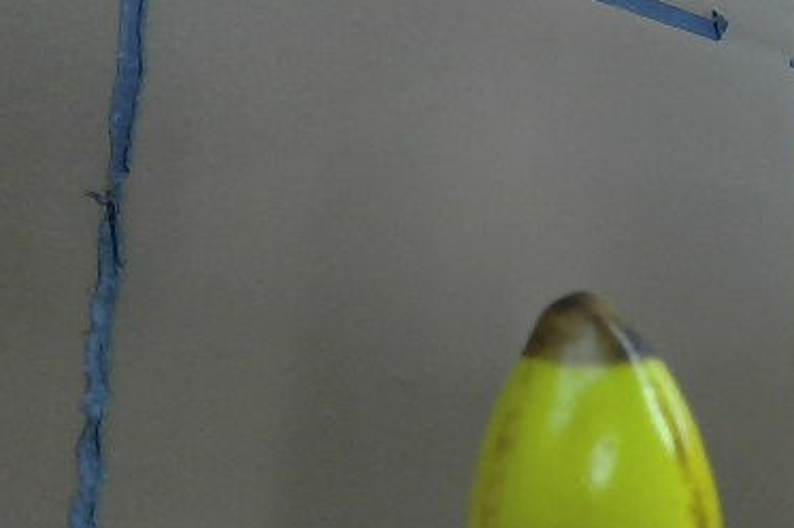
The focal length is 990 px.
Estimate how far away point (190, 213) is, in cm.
29.7
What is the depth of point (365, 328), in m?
0.340
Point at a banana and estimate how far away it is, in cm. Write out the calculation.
Pixel: (594, 518)
Edge pixels: (477, 469), (709, 469)
Apparent span = 709 - 477 = 232 px
True span ≈ 3.1 cm
Depth = focal length × true span / apparent span = 990 × 3.1 / 232 = 13.2 cm
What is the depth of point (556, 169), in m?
0.415
